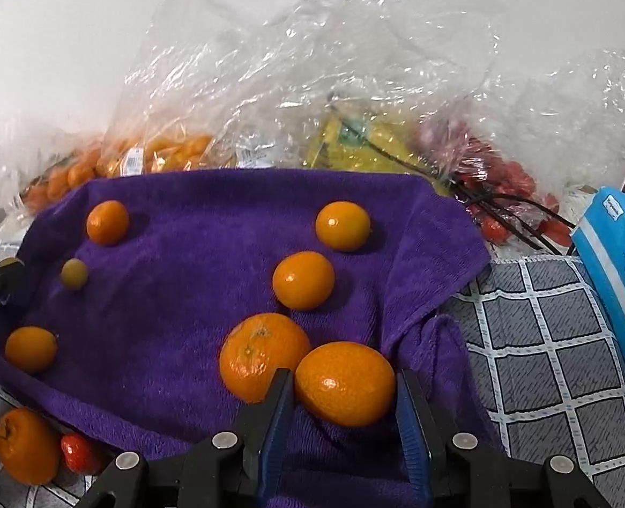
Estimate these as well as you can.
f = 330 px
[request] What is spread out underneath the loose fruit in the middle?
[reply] A purple towel
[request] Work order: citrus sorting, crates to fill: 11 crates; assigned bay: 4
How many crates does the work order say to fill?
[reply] 11 crates
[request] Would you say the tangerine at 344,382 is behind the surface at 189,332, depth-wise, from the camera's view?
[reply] No
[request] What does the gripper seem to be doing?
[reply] It seems to be grasping or picking up an orange fruit.
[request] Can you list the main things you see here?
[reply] Orange citrus fruits, a towel, clear plastic bags, a checked cloth, a blue item and gripper jaws
